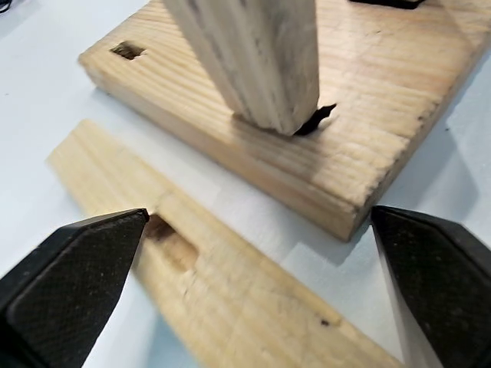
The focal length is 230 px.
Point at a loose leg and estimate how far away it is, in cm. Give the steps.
Position in the image: (231, 291)
Opposite edges: (172, 328), (242, 239)
Size in pixels = √((242 − 172)² + (328 − 239)²) = 113 px
Real size ≈ 3.9 cm
Distance = focal length × real size / size in pixels = 230 × 3.9 / 113 = 7.9 cm
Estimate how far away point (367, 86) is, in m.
0.094
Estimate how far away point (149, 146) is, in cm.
14.9
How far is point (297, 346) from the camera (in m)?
0.069
